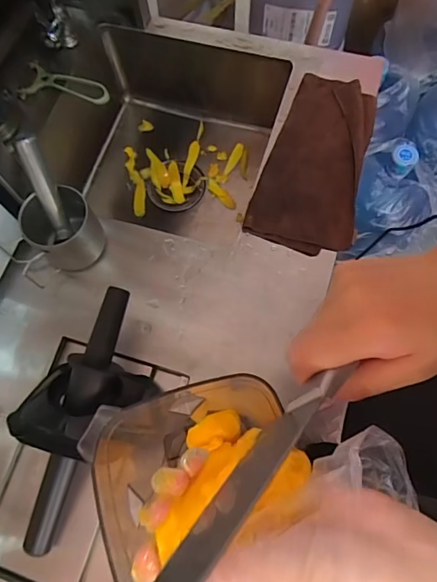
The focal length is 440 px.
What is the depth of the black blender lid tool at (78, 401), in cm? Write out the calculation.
Edge pixels: (121, 289), (32, 555)
Real span across the line of sight ≈ 32.9 cm
Span in the image = √((121 − 32)² + (555 − 289)²) = 280 px
Distance from the camera = focal length × real span / span in the image = 440 × 32.9 / 280 = 51.7 cm
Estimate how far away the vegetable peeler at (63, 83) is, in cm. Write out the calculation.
Edge pixels: (16, 90), (110, 96)
Real span across the line of sight ≈ 15.5 cm
Span in the image = √((110 − 16)² + (96 − 90)²) = 94 px
Distance from the camera = focal length × real span / span in the image = 440 × 15.5 / 94 = 72.6 cm
